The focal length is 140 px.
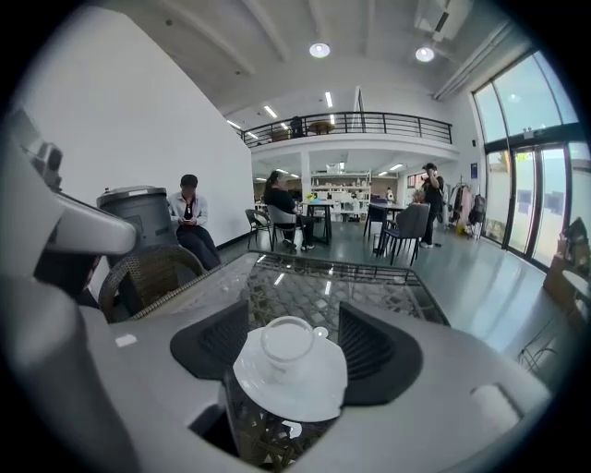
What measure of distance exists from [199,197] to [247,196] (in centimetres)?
157.7

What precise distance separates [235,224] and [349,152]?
4423 millimetres

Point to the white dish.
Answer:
(296, 386)

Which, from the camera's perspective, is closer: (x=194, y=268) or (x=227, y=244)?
(x=194, y=268)

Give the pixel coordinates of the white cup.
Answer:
[286,340]

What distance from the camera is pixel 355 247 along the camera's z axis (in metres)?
2.234

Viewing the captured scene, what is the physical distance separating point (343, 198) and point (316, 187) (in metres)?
0.943

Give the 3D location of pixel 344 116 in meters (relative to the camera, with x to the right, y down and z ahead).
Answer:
(1.537, -3.620, 3.350)

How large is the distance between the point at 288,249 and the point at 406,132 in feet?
16.768

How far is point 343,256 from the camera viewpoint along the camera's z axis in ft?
6.312

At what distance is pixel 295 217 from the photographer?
1.804 metres

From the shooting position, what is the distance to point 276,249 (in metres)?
2.250

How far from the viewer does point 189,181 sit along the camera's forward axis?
1.054m

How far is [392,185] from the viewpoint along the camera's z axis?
18.338ft

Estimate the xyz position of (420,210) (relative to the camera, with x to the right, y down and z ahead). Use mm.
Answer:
(1343, -268, 1171)

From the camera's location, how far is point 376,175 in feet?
18.779

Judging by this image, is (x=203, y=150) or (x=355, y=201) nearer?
(x=203, y=150)

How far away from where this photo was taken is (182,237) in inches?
45.62

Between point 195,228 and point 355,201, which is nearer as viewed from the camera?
point 195,228
